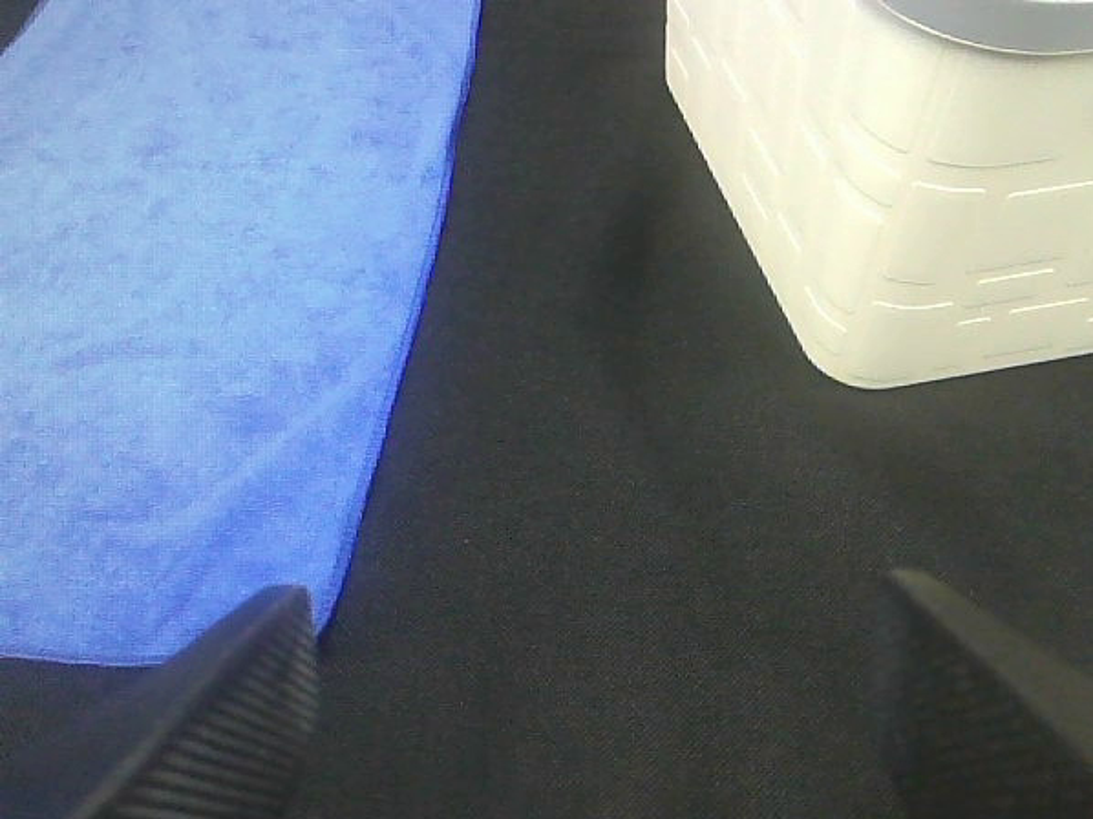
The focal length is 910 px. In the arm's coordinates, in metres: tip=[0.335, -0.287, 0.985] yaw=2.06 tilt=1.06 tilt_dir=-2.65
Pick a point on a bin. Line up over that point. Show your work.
Bin: pixel (933, 203)
Going straight down, the gripper lands: below the picture
Offset right in the picture ≈ 0.133 m
Offset up in the picture ≈ 0.219 m
Picture right, in the arm's axes = (cos(yaw), sin(yaw)) = (cos(2.06), sin(2.06)) = (-0.470, 0.883)
Picture up, in the arm's axes = (-sin(yaw), cos(yaw)) = (-0.883, -0.470)
Move = offset right × picture right + offset up × picture up = 0.133 × (-0.470, 0.883) + 0.219 × (-0.883, -0.470) = (-0.256, 0.015) m
New position = tip + move = (0.335, -0.287) + (-0.256, 0.015) = (0.079, -0.272) m
Length of the move = √((-0.256)² + 0.015²) = 0.256 m
Lined up before the move (within 0.02 m)? 0.256 ≥ 0.02, so no
